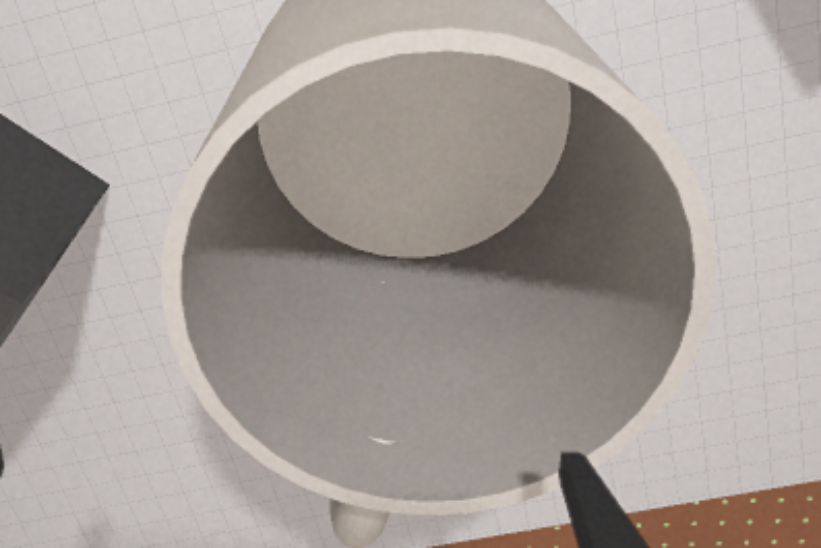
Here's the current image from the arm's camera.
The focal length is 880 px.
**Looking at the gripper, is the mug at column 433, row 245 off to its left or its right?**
right

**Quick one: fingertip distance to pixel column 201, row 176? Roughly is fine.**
4 cm

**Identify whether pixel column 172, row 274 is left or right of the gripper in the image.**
left

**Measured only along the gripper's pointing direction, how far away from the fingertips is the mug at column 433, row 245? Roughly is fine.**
11 cm

